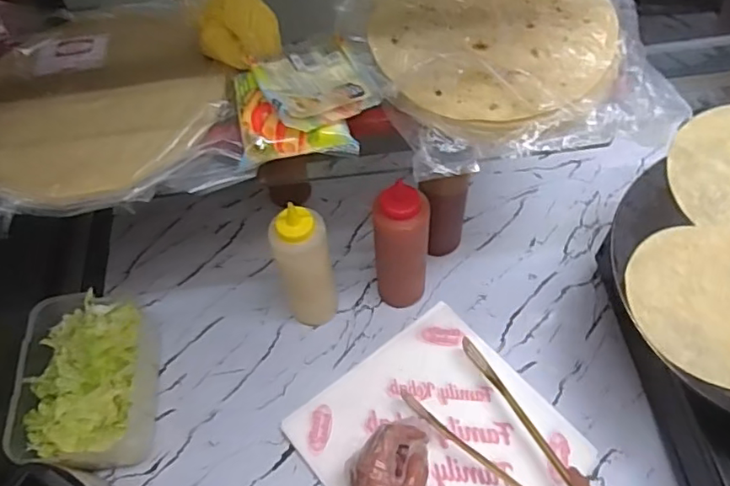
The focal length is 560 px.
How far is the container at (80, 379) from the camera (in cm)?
65.7
